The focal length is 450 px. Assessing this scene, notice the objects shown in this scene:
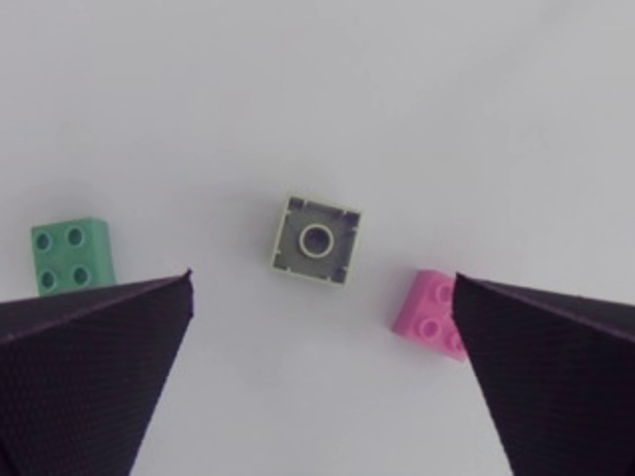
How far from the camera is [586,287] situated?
0.214 metres

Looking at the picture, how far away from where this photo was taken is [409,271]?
0.203m

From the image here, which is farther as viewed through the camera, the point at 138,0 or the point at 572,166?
the point at 572,166

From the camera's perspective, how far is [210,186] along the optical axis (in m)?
0.195

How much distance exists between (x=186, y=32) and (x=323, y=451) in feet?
0.684

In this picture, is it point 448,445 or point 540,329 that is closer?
point 540,329

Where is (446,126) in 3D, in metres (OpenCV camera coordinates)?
(0.063, -0.053, 0.209)

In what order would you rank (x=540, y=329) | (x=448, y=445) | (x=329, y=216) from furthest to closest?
(x=448, y=445) > (x=329, y=216) > (x=540, y=329)

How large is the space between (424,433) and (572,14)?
0.255m

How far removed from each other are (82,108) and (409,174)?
159 millimetres

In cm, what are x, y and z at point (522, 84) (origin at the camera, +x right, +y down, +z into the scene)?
(11.1, -8.0, 21.6)

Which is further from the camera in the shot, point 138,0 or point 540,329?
point 138,0

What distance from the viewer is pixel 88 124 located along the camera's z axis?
189 millimetres

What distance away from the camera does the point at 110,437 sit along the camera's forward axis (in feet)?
0.233

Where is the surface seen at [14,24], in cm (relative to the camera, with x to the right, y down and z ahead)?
(-16.7, -10.8, 18.6)

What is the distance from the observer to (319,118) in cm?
20.2

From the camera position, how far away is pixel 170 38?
0.196m

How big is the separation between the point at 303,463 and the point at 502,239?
142mm

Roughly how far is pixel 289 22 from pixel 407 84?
65mm

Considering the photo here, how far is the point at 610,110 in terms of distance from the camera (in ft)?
0.731

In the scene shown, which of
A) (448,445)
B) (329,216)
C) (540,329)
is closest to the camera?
(540,329)

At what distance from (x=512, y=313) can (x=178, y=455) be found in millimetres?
170

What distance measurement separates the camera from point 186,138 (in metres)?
0.195
